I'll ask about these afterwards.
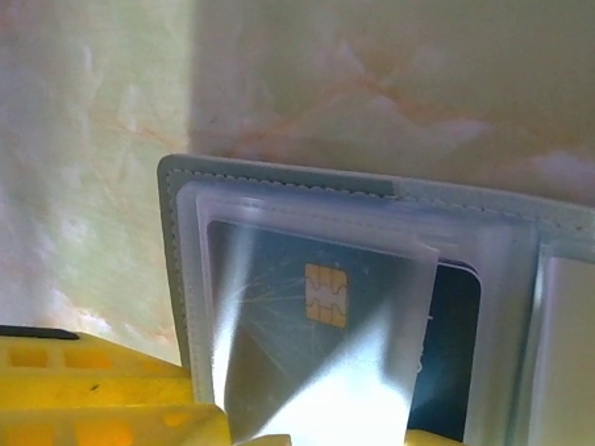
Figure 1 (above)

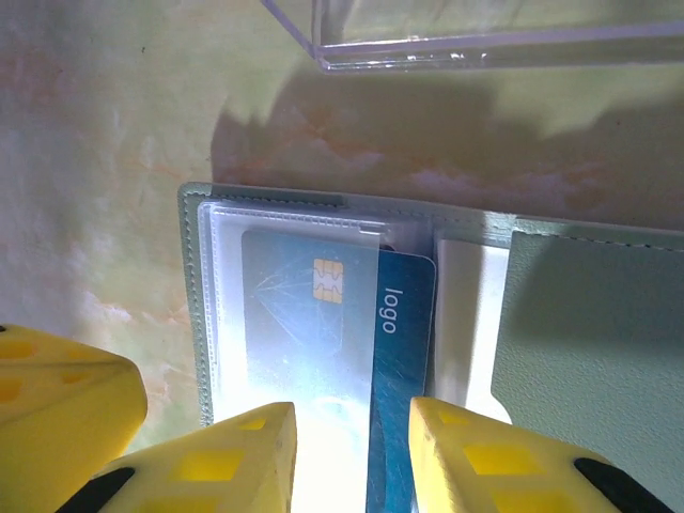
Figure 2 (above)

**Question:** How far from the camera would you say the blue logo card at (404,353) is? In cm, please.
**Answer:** 10.2

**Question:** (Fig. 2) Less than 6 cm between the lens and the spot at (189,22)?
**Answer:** No.

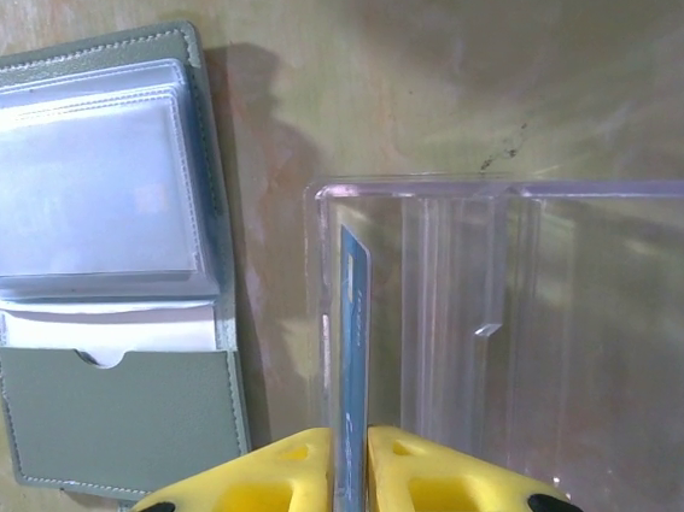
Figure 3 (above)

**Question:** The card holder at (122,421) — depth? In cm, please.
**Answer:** 16.5

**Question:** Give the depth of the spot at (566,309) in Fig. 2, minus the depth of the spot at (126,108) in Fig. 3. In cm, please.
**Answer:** -5.4

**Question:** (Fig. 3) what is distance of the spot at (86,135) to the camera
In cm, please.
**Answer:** 14.4

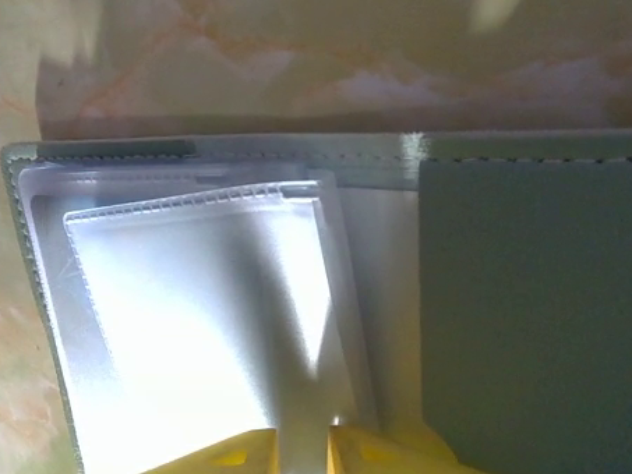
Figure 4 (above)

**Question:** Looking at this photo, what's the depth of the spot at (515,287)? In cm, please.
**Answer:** 7.1

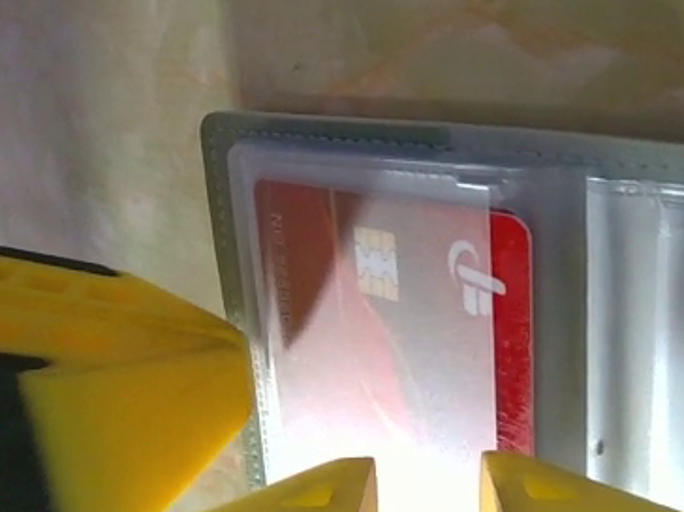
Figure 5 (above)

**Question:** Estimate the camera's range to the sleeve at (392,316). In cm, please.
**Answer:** 11.9

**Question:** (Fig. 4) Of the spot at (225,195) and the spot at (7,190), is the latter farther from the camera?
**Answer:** Yes.

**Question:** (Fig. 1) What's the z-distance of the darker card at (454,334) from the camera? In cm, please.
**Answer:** 7.8

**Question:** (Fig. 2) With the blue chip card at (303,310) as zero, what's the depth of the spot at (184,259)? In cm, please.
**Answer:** 3.5

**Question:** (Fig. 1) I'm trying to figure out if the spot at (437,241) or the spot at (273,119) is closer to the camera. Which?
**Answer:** spot at (437,241)

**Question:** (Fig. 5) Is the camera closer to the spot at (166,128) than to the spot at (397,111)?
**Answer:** No.

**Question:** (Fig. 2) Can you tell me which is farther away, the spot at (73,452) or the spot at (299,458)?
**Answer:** spot at (299,458)

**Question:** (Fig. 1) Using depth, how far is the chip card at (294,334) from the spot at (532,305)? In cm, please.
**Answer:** 4.3

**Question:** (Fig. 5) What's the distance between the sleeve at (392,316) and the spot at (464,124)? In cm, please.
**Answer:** 3.3

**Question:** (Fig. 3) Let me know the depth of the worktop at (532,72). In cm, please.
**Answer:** 12.2

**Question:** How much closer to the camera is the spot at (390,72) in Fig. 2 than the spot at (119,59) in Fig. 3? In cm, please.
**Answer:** 4.0

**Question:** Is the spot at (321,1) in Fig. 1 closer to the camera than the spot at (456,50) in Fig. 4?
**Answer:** No.

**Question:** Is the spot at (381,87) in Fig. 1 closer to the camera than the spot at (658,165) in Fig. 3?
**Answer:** Yes.

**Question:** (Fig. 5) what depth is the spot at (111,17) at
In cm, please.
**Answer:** 17.3

